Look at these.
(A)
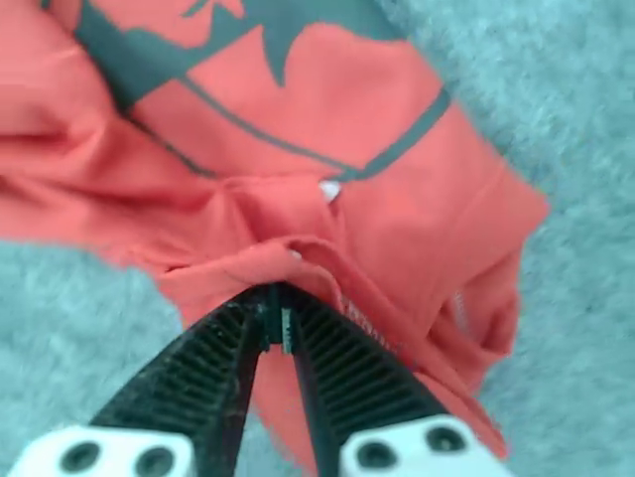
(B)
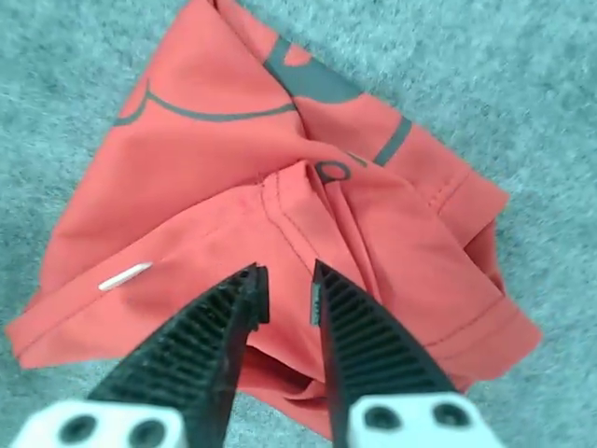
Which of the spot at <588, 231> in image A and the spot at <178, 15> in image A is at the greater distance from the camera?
the spot at <588, 231> in image A
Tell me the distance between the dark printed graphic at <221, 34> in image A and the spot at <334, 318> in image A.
approx. 83mm
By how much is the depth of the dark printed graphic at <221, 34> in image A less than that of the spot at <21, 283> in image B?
68mm
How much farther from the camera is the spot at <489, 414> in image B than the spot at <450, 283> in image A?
79mm
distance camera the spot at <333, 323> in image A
approx. 110mm
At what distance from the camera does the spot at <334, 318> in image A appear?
approx. 111mm
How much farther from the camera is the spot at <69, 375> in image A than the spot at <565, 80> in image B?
30mm
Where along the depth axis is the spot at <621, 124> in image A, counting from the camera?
approx. 139mm
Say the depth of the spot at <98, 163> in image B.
approx. 146mm
